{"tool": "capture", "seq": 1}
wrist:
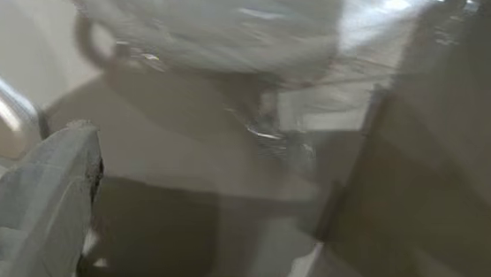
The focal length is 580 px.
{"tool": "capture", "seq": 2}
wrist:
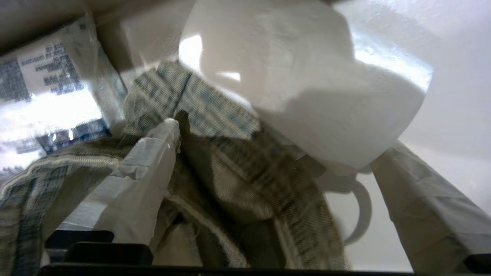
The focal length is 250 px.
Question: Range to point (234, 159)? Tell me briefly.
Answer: I'd say 3.8 inches.

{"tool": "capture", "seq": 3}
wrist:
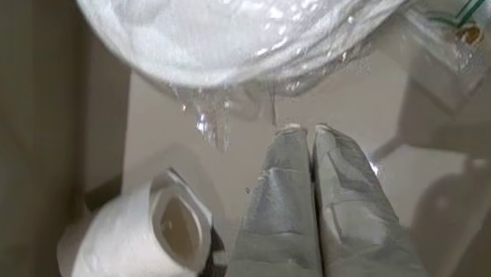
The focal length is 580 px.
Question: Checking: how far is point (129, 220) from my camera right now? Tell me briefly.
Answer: 14.7 inches or so.

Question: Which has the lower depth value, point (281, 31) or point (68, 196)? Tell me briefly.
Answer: That's point (281, 31).

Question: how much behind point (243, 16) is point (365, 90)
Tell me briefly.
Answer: Point (365, 90) sits 3.5 inches further back.

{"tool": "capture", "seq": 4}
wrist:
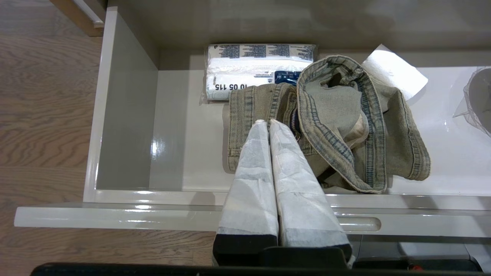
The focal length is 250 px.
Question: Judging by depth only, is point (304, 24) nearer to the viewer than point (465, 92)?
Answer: yes

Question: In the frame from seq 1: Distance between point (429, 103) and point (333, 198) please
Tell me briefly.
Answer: Estimated: 2.6 inches.

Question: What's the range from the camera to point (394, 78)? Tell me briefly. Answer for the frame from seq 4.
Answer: About 16.0 inches.

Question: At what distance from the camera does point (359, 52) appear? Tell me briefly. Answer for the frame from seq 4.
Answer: That's 17.1 inches.

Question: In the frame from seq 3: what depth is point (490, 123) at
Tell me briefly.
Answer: Close to 11.8 inches.

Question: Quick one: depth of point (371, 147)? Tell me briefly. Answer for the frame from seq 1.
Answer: Its depth is about 9.9 inches.

